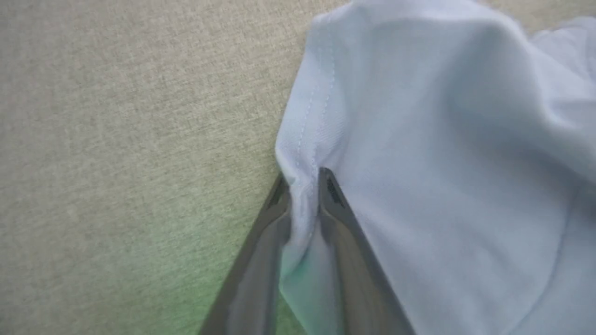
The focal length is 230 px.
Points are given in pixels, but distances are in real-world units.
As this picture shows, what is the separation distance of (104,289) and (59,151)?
6.2 centimetres

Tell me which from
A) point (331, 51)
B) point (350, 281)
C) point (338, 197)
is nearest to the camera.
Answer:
point (350, 281)

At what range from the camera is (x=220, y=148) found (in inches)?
3.83

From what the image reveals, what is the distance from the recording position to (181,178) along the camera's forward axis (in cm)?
9.5

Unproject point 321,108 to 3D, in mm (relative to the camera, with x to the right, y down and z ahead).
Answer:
(11, -23, 105)

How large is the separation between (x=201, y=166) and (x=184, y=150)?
1.1 centimetres

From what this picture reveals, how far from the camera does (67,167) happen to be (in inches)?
3.69

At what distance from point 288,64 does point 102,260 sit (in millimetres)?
115

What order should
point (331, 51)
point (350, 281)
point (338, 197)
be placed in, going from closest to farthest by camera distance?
point (350, 281)
point (338, 197)
point (331, 51)

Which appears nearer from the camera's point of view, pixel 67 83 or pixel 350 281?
pixel 350 281

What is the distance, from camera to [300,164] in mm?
96

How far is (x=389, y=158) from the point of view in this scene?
97 mm

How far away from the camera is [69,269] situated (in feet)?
0.288

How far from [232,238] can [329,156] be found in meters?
0.054

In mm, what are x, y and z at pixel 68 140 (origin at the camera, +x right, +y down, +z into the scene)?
(-101, -8, 96)

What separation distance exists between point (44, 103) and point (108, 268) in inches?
3.20

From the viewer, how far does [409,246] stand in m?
0.091

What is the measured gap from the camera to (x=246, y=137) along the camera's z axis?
0.322ft

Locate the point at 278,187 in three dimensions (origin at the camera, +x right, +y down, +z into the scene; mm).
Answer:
(-7, 11, 90)

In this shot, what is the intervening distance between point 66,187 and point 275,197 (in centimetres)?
9.0

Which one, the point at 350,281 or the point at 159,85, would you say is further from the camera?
the point at 159,85

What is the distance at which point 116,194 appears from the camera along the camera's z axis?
0.093m
